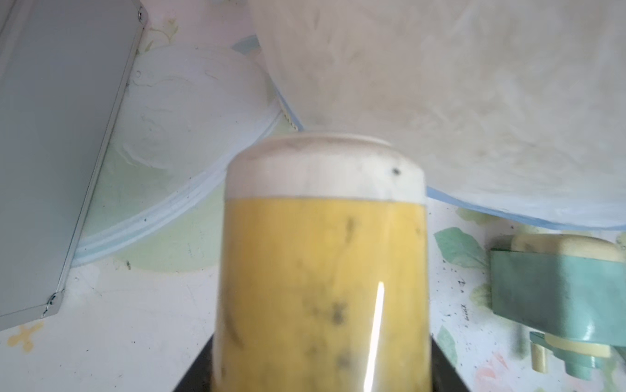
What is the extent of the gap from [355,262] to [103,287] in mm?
271

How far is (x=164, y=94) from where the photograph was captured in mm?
287

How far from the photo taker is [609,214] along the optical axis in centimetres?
15.8

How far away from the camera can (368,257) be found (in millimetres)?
63

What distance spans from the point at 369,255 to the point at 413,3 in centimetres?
5.9

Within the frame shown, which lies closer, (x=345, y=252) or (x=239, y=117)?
(x=345, y=252)

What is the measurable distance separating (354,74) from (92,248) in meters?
0.259

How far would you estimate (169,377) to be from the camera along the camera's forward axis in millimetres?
260

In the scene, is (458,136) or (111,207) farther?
(111,207)

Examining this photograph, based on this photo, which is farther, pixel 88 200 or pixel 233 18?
pixel 233 18

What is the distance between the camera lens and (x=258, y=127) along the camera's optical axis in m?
0.290

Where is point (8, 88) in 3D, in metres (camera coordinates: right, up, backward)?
(-0.168, 0.056, -0.173)

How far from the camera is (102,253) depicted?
0.266 metres

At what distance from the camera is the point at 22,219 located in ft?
0.670

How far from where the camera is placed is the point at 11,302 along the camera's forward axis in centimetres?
21.1

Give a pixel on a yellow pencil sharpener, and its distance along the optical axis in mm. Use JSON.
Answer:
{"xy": [321, 297], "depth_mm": 61}

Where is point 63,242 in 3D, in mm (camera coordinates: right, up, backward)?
(-188, -31, -247)

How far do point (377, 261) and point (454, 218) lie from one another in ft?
0.854
